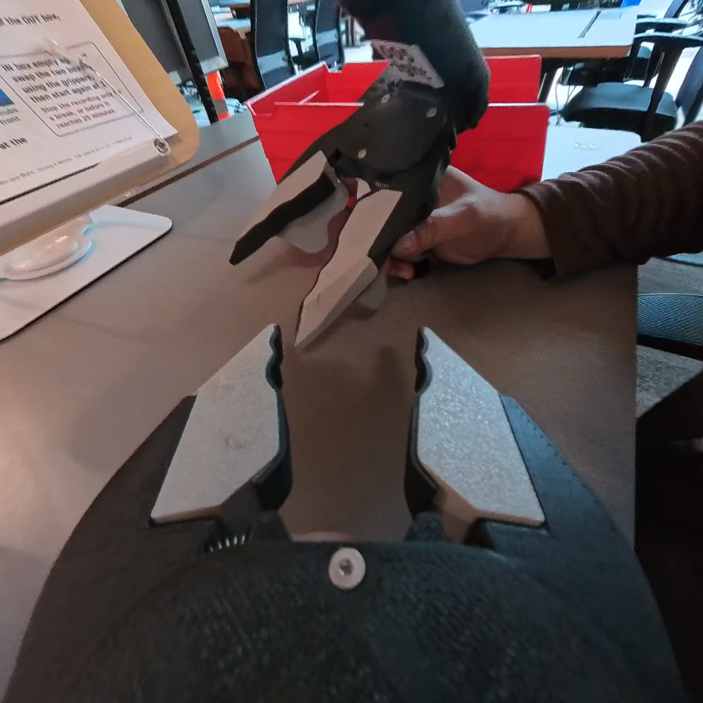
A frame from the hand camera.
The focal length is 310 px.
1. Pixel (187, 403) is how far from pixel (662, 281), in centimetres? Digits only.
192.8
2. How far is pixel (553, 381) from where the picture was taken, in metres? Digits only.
0.203
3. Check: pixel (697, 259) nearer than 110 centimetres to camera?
No
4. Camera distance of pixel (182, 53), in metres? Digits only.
0.696
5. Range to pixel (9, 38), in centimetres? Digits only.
22.5
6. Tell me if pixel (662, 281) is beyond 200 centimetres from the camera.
No
